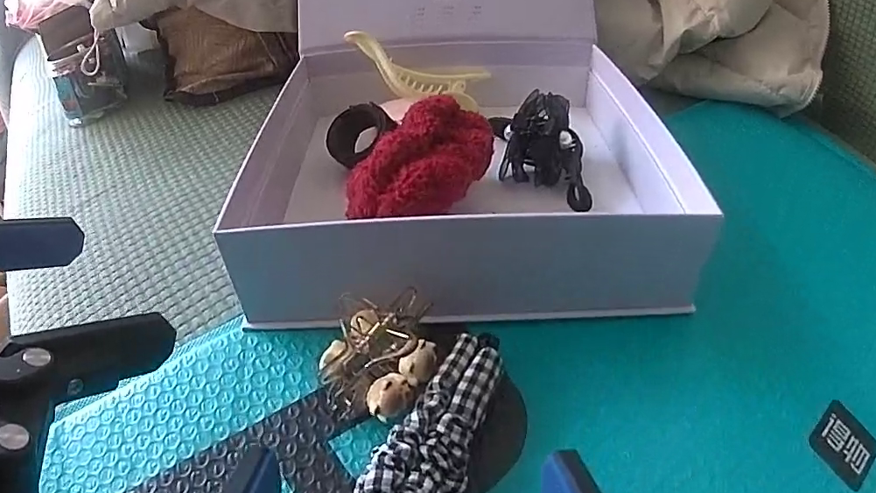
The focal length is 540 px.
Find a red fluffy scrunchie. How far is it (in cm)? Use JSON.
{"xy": [430, 161], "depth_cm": 23.5}
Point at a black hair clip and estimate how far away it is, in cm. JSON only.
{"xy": [542, 145], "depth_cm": 30.4}
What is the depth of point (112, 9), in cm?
35.2
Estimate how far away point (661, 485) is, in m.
0.19
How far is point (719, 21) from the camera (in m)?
0.34
